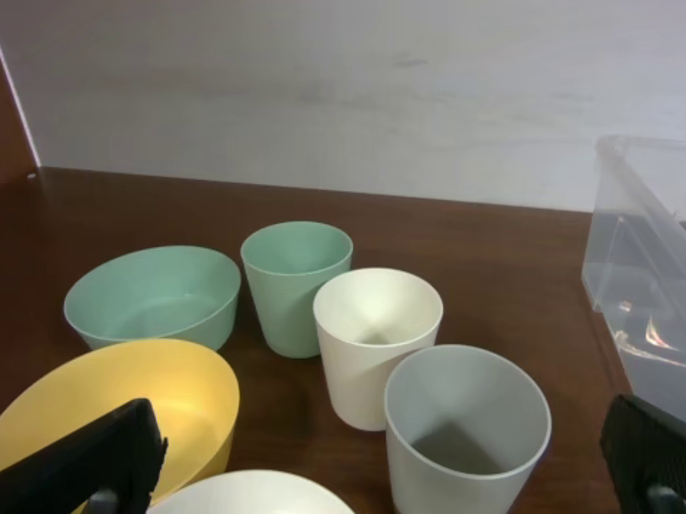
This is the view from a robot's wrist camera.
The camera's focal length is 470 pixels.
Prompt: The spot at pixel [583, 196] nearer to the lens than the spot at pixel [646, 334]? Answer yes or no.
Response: No

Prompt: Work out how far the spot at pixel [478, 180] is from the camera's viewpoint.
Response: 592 millimeters

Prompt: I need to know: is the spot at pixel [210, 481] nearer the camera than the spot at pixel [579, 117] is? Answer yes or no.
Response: Yes

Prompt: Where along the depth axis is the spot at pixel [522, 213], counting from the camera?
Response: 580 millimeters

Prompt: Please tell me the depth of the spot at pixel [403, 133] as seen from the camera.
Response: 582 millimeters

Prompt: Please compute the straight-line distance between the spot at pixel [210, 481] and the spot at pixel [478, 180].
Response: 486 millimeters

